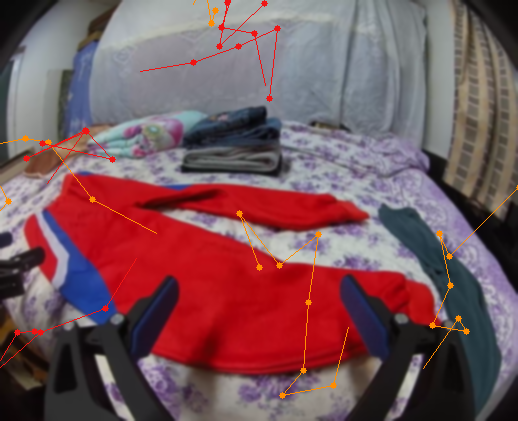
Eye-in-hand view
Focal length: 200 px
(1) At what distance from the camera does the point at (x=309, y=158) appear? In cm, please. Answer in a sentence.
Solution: The range from the camera to the point at (x=309, y=158) is 65.9 cm.
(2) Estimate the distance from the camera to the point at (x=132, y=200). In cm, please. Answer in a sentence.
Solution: In this image, the depth of the point at (x=132, y=200) is roughly 29.6 cm.
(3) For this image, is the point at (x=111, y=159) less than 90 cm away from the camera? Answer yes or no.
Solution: yes
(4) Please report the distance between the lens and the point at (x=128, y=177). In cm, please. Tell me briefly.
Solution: The scene depth at the point at (x=128, y=177) is 42.0 cm.
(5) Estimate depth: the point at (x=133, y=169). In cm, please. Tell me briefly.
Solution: The point at (x=133, y=169) is at a depth of 44.9 cm.
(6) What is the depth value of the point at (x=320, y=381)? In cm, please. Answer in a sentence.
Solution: In camera coordinates, the point at (x=320, y=381) has a depth of 11.4 cm.
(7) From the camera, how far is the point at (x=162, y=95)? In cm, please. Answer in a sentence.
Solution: Judging by eye, the point at (x=162, y=95) is 81.3 cm from the camera.
